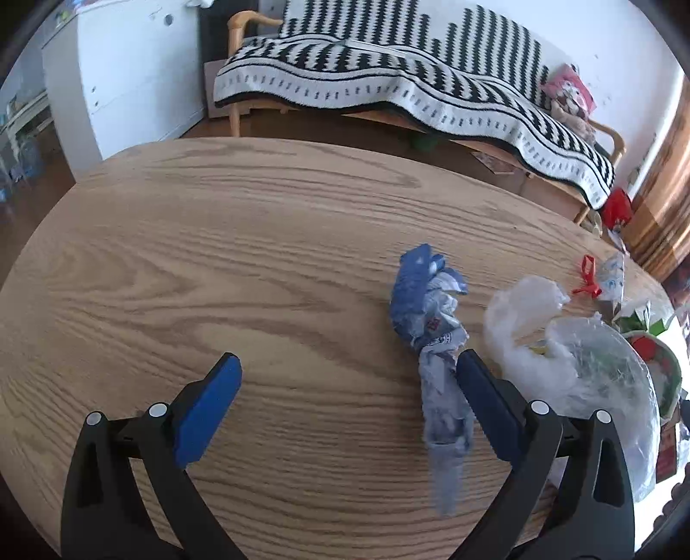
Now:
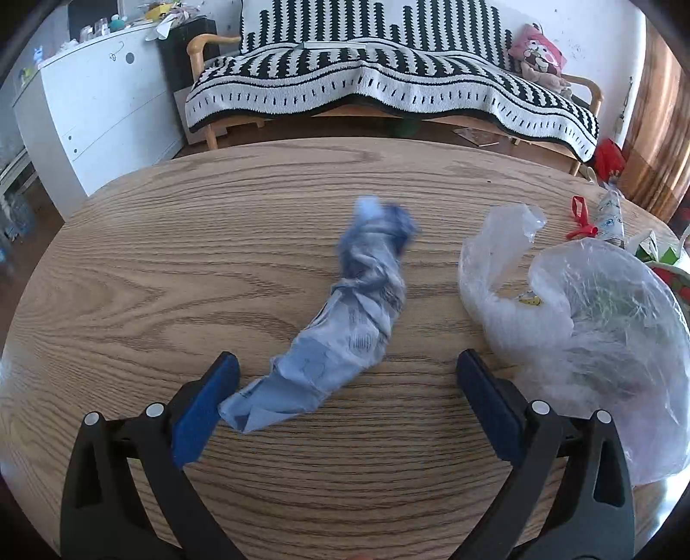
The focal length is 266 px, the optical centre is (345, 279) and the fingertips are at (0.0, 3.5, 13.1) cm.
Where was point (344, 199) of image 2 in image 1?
[385, 222]
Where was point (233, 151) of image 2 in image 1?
[271, 144]
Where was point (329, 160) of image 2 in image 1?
[371, 176]
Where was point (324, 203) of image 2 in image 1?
[367, 225]
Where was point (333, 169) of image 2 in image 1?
[375, 188]
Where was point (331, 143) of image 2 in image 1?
[373, 158]
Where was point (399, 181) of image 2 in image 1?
[435, 213]
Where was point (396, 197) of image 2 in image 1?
[432, 230]
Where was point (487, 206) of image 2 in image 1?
[508, 252]
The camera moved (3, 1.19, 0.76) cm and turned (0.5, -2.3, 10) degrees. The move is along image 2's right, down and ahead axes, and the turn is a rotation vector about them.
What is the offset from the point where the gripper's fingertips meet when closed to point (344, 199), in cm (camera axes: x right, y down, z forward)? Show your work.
Same point in image 1: (385, 222)
Lens distortion: small
With the camera's turn undone = (385, 222) rotated by (-0.5, 2.3, -10) degrees = (385, 217)
Parallax in x = 385 - 344 = 41 px
Pixels from centre = 385 - 345 = 40 px
Depth = (focal length × move right - pixels from centre × move ahead) / parallax = (266 × 3 - 40 × 0.76) / 41 = (798 - 30.4) / 41 = 767.6 / 41 = 18.7 cm
Right of the camera ≈ -0.1 cm
Down from the camera ≈ -5.9 cm
Offset = (right, down, depth) - fingertips = (-0.1, -5.9, 18.7) - (0.0, 3.5, 13.1) = (-0.1, -9.4, 5.6) cm
Is that point where the fingertips would close? no
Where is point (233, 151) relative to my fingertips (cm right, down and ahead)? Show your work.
Same point in image 1: (271, 144)
Lens distortion: too large to triangulate
Estimated depth ≈ 24.1 cm
Right of the camera ≈ -12.0 cm
Down from the camera ≈ -13.6 cm
Offset = (right, down, depth) - fingertips = (-12.0, -13.6, 24.1) - (0.0, 3.5, 13.1) = (-12.0, -17.1, 11.0) cm
Is that point where the fingertips would close? no
